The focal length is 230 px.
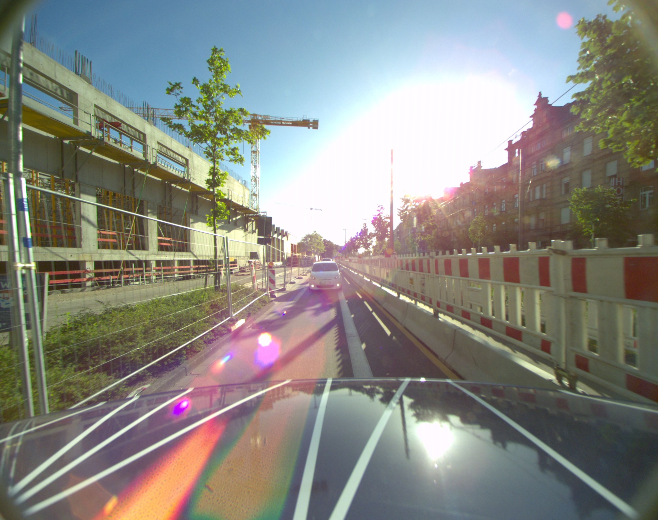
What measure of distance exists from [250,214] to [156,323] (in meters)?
30.2

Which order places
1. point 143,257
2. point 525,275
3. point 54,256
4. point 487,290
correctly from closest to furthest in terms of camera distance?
point 487,290, point 54,256, point 143,257, point 525,275

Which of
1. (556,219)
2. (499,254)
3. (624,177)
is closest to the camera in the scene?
(624,177)

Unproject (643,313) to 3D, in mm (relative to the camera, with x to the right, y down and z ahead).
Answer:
(1820, 294, 1343)

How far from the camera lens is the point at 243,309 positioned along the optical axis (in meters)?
6.32

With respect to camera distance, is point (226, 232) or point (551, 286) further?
point (226, 232)

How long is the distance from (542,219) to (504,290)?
137 ft

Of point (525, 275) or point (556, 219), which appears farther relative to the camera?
point (556, 219)

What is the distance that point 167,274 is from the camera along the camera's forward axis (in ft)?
59.3

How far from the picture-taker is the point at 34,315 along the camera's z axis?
11.7ft

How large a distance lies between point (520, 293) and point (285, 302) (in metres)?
8.18

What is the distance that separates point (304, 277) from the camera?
2107 cm

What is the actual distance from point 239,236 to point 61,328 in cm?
2572

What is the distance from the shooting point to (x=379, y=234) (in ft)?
72.6

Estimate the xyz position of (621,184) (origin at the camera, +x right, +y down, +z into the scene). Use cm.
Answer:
(2843, -765, 2258)

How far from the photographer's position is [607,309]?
1438 millimetres

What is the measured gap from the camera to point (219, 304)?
6.11m

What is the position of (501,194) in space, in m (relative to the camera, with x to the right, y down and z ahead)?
(29.52, -11.68, 39.92)

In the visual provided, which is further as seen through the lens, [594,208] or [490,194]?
[490,194]

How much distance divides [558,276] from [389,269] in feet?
42.7

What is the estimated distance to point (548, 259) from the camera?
31.2 meters

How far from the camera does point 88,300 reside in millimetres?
9463

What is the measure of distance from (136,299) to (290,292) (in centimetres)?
639
